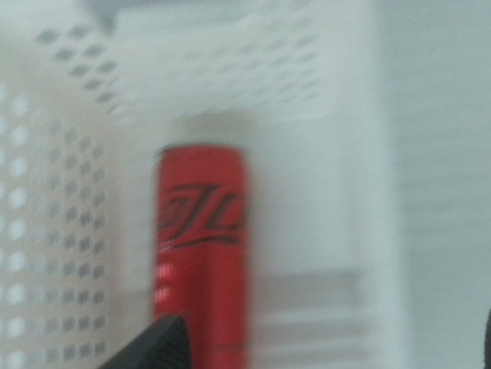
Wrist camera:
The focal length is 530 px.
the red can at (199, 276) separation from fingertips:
0.160m
